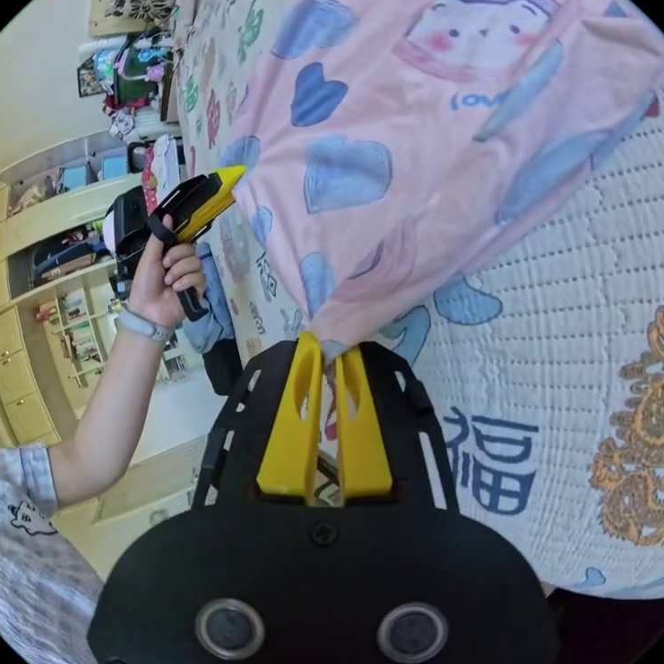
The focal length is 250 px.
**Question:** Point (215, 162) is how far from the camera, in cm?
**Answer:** 38.8 cm

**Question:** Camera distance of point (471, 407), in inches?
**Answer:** 5.3 in

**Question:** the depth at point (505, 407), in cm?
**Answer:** 11.4 cm

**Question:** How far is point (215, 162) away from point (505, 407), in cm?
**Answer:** 54.9 cm

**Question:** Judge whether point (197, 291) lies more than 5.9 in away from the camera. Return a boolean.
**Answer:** True

